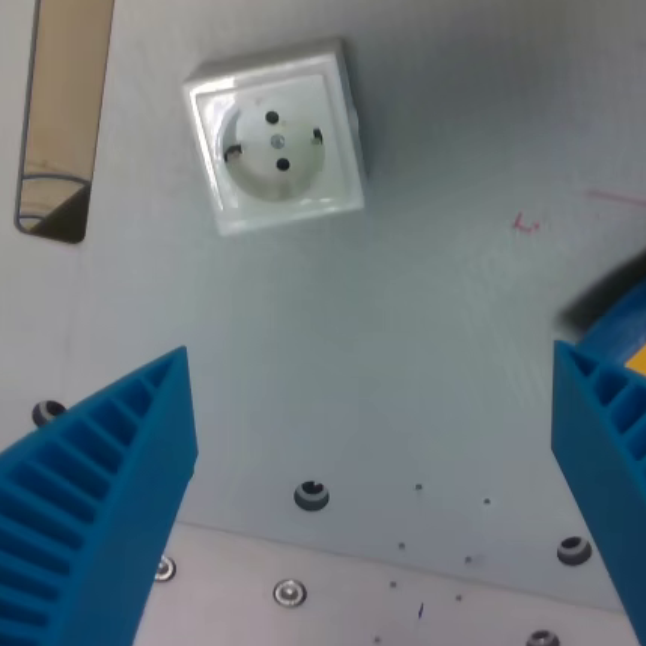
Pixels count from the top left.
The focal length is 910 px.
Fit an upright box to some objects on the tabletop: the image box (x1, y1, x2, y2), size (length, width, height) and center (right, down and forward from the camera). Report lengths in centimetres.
1. white power socket: [184, 41, 364, 235]; [6.3, 6.2, 4.7]; [-1.7, -8.0, 38.0] cm

